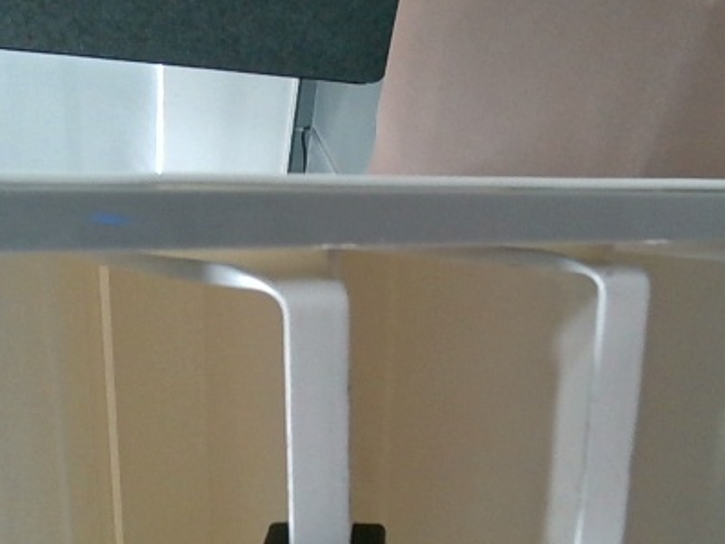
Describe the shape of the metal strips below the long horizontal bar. They are flat strips that bend at a rounded corner near the top.
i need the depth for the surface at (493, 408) 0.200 meters
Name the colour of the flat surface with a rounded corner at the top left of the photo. Dark grey-green
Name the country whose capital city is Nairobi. Kenya
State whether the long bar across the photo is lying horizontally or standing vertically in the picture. Horizontally
